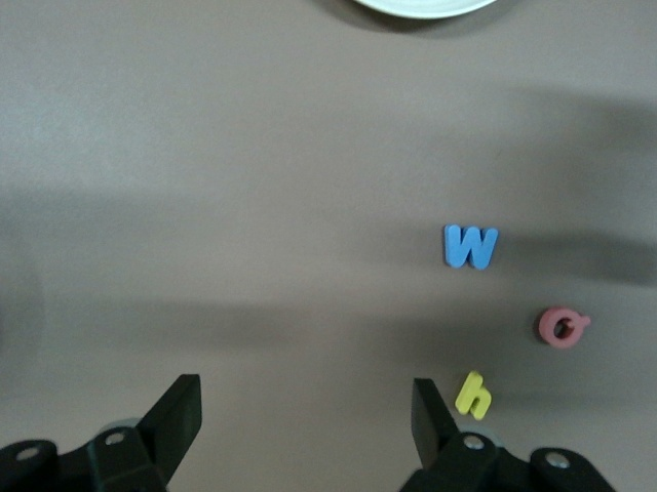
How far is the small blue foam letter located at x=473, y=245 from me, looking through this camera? 297 mm
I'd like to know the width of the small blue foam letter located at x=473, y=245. 37 mm
